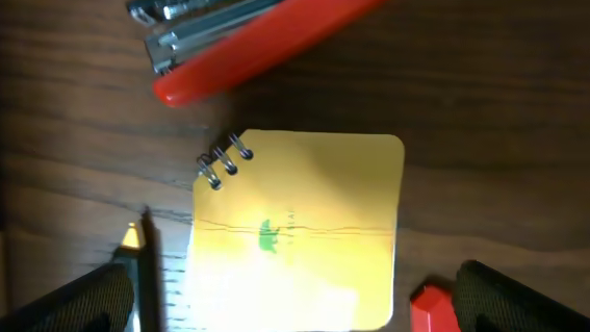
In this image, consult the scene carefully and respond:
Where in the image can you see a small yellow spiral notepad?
(299,228)

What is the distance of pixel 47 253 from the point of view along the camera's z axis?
148 millimetres

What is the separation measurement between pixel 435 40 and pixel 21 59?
0.572ft

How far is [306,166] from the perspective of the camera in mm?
142

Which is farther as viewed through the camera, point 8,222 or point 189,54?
point 8,222

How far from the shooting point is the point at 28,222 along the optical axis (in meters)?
0.146

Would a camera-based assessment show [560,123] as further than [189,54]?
Yes

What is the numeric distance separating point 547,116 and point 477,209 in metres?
0.051

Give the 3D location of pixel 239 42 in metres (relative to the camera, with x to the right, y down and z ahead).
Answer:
(-0.019, -0.044, 0.119)

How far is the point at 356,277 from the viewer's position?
0.148 metres

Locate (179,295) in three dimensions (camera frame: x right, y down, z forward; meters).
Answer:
(-0.052, 0.058, 0.152)

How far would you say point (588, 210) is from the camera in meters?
0.154

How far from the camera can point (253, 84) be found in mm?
143

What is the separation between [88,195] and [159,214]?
0.032 meters

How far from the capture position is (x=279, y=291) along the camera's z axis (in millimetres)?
146

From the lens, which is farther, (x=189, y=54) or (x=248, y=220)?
(x=248, y=220)

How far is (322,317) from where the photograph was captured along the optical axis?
149 mm

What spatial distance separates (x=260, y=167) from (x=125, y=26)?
3.19 inches

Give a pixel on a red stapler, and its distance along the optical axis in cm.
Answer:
(262, 25), 11.8 cm
